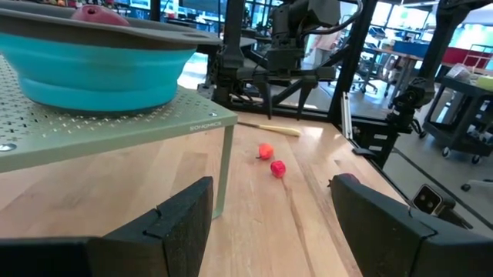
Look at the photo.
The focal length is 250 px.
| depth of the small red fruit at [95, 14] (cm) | 17.5 |
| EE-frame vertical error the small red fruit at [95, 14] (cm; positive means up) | +8.0 |
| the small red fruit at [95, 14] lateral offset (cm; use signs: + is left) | +11.9 |
